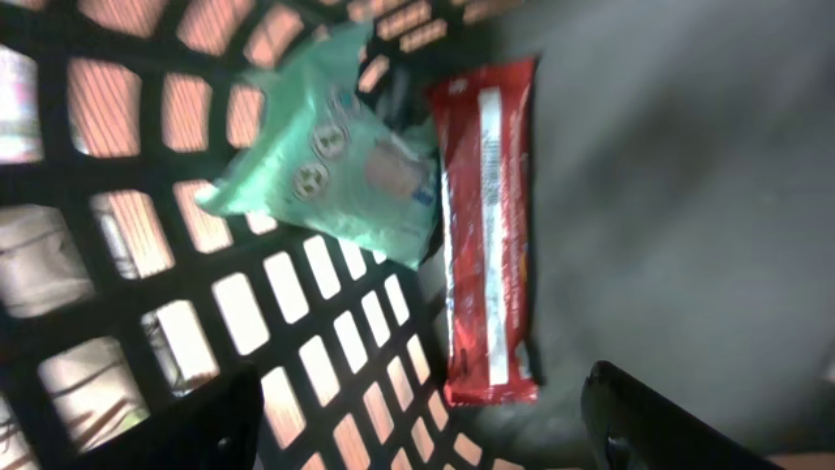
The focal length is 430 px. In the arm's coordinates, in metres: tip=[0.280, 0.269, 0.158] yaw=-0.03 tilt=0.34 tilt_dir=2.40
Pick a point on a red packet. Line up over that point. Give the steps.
Red packet: at (479, 99)
Where the gripper would land: (484, 248)
Error right in the picture ≈ -0.006 m
Error up in the picture ≈ 0.071 m
Picture right, in the arm's axes = (cos(yaw), sin(yaw)) = (cos(-0.03), sin(-0.03)) = (1.000, -0.030)
Picture up, in the arm's axes = (-sin(yaw), cos(yaw)) = (0.030, 1.000)
Move = error right × picture right + error up × picture up = -0.006 × (1.000, -0.030) + 0.071 × (0.030, 1.000) = (-0.004, 0.071) m
Goal = tip + move = (0.280, 0.269) + (-0.004, 0.071) = (0.276, 0.340) m
Length of the move = √((-0.004)² + 0.071²) = 0.071 m
Already lined up (within 0.02 m)? 0.071 ≥ 0.02, so no
